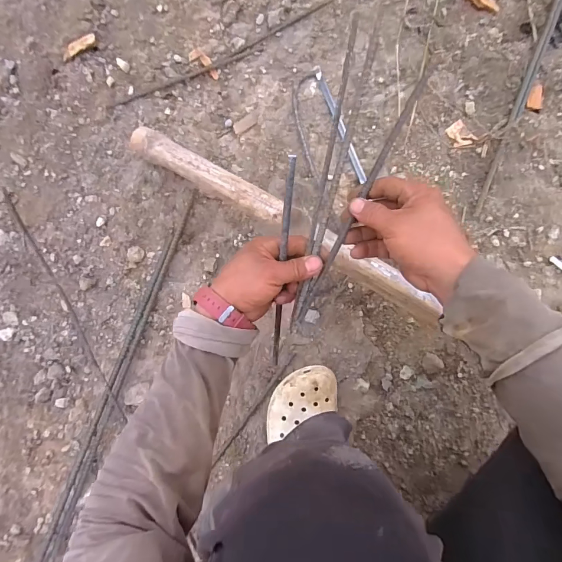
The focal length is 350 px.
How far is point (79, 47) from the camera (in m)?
0.679
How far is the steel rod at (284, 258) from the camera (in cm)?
41.4
